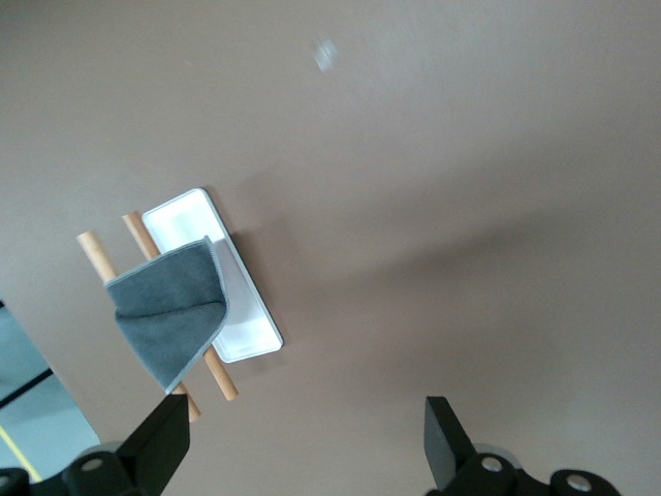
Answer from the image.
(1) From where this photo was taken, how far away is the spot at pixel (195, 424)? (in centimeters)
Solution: 66.2 cm
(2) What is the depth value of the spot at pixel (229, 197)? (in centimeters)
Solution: 49.7 cm
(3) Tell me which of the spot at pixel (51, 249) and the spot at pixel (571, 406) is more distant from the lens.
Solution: the spot at pixel (51, 249)
